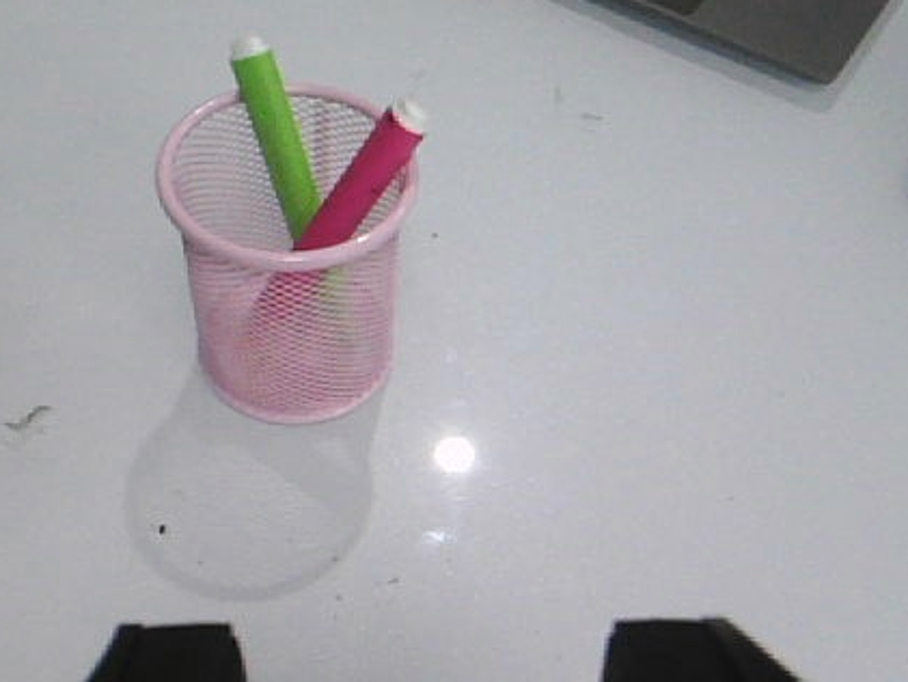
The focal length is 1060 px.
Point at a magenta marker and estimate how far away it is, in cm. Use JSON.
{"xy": [397, 132], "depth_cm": 35.3}
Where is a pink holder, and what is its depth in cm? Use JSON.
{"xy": [292, 322], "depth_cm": 37.1}
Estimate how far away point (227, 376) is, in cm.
41.1
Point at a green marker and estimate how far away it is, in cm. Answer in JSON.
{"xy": [255, 63], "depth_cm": 36.4}
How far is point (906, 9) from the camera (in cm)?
60.2
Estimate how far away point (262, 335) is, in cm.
37.8
